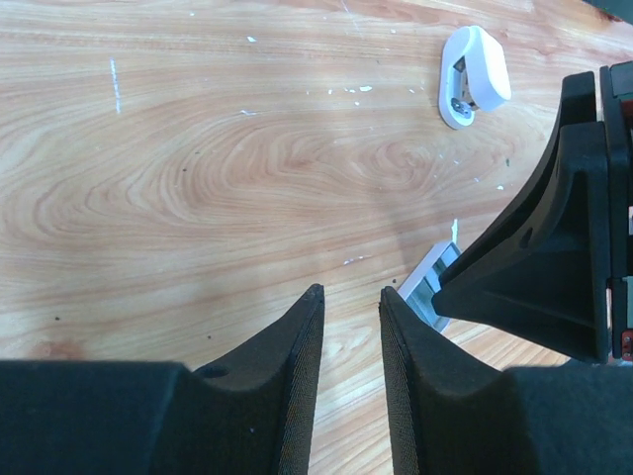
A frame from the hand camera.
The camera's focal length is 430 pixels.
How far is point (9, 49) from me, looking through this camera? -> 0.161 m
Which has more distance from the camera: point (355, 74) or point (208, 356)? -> point (355, 74)
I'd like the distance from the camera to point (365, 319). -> 0.216 m
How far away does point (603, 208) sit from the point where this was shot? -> 0.119 m
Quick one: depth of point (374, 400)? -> 0.210 m
